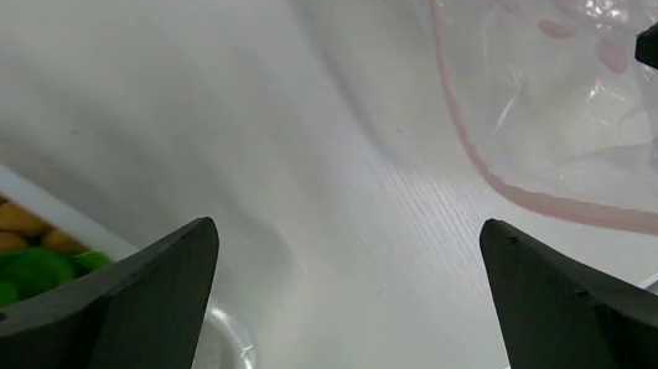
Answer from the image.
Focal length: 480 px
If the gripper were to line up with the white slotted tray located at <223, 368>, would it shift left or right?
left
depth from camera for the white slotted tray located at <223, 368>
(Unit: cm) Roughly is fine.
approximately 30 centimetres
